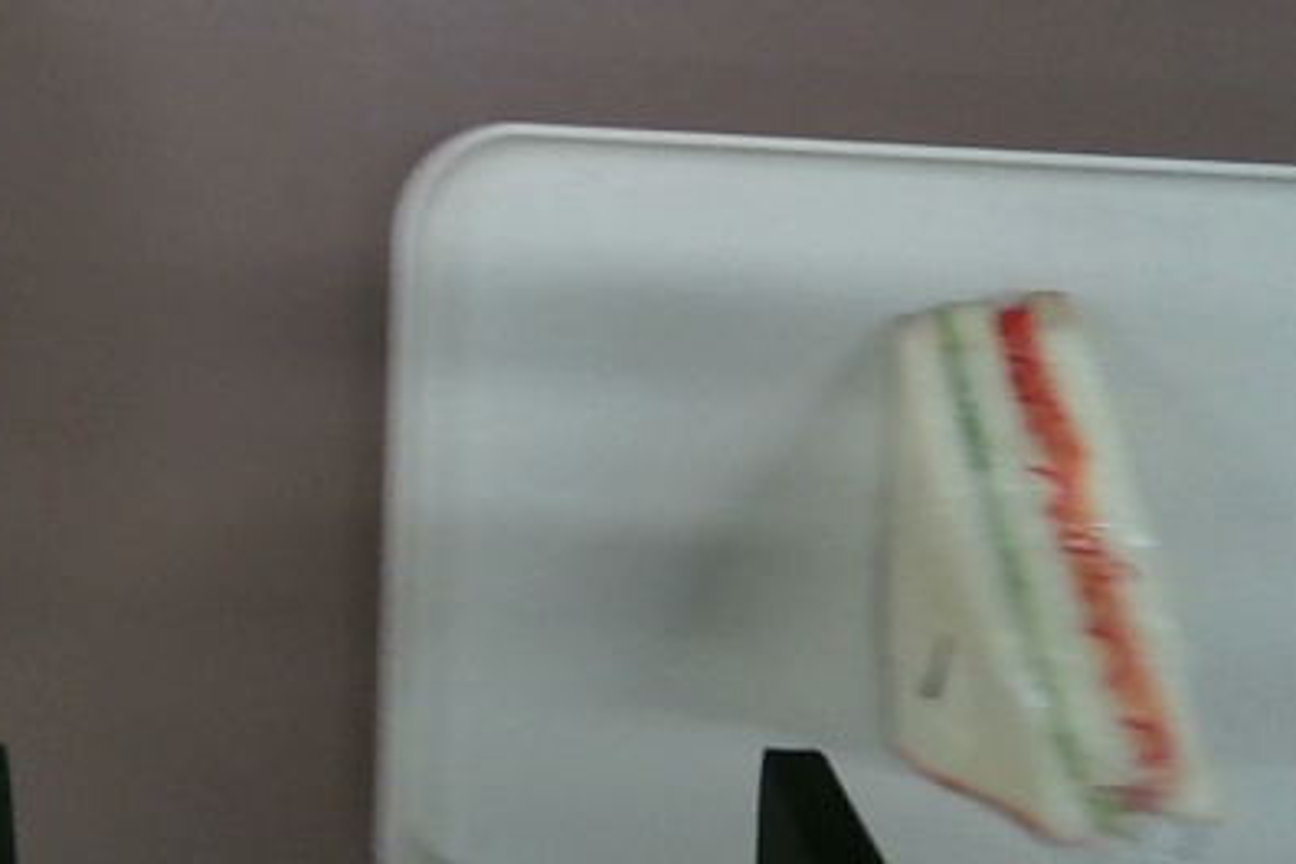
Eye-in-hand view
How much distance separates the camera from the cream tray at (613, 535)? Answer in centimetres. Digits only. 39.6
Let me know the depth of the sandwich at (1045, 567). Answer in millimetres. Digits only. 316
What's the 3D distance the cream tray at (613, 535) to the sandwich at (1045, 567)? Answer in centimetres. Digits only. 12.8
